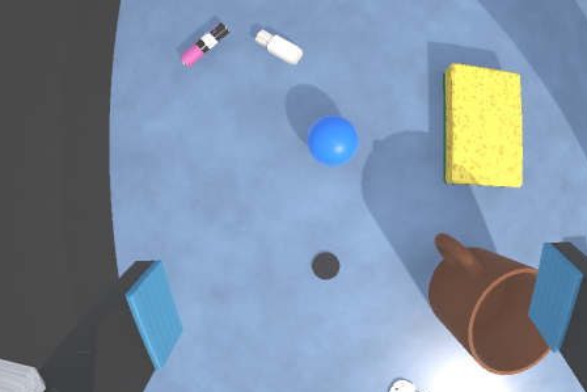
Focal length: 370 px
**Question:** to point at the sponge seen at (482, 126) how must the gripper move in left right and up down
A rough figure will do.
**Answer:** 12 cm to the right, 1 cm up

**Question:** Sideways, where's the battery compared to the fingertips? A rough figure will do.
**Answer:** 13 cm to the left

**Question:** How far away from the fingertips is the mug? A rough figure will do.
**Answer:** 30 cm

**Question:** How far do I need to slide sideways to line up with the plug? A rough figure will do.
**Answer:** 6 cm to the left

